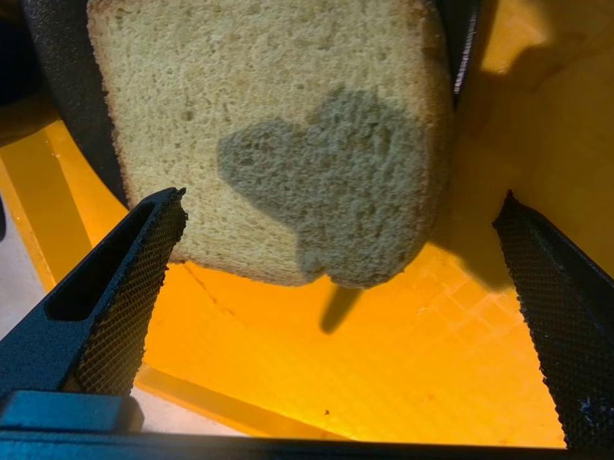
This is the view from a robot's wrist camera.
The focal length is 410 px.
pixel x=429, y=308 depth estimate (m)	0.146
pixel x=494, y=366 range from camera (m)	0.141
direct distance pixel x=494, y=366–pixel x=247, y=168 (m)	0.106
